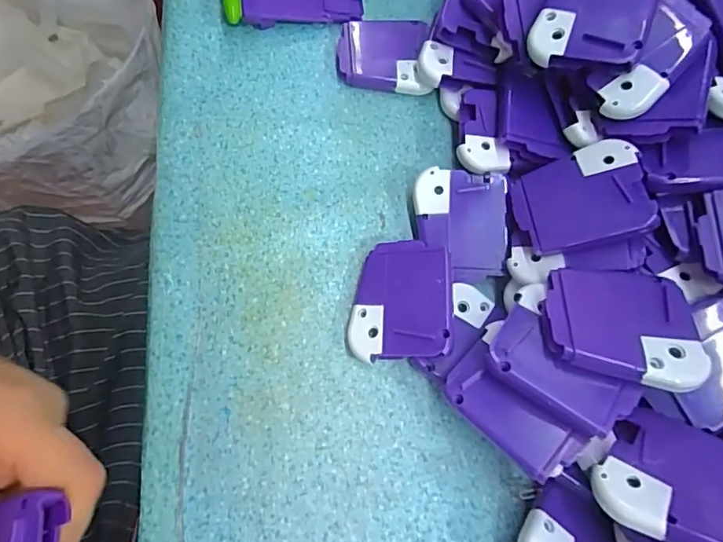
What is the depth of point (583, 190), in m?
0.25
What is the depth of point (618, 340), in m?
0.22
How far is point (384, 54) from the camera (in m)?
0.32
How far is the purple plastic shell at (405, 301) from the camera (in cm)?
26.2
